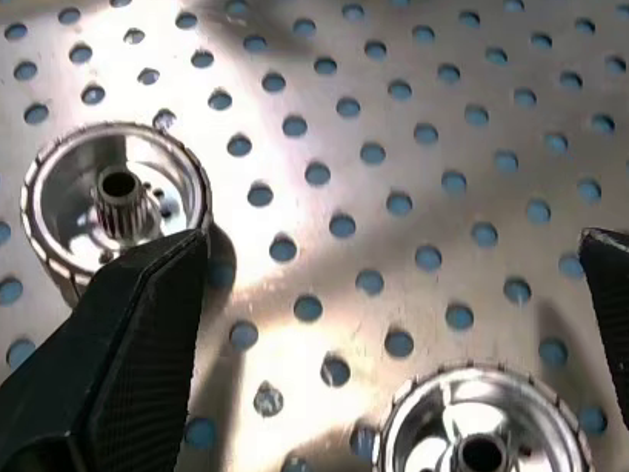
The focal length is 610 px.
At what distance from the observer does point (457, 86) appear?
163 mm

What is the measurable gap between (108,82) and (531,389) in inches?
5.01

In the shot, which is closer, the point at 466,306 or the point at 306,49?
the point at 466,306

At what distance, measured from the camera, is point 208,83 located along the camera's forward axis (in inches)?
6.34

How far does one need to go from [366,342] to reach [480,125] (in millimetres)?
67

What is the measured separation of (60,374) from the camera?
6.5 cm

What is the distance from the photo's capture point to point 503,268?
0.470 feet

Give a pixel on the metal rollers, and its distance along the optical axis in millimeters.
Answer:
(483, 466), 110 millimeters

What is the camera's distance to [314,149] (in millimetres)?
154

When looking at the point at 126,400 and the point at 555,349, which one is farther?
the point at 555,349

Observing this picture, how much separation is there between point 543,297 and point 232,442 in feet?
0.250

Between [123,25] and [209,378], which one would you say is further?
[123,25]

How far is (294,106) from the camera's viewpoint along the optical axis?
0.522 ft

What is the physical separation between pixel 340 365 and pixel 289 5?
0.341ft

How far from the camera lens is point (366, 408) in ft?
0.427

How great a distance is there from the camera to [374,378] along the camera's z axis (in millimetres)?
133

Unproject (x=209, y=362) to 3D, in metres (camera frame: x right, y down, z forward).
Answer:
(-0.022, 0.027, 0.132)

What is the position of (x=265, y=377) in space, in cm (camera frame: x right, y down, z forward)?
(-1.0, 3.0, 13.2)
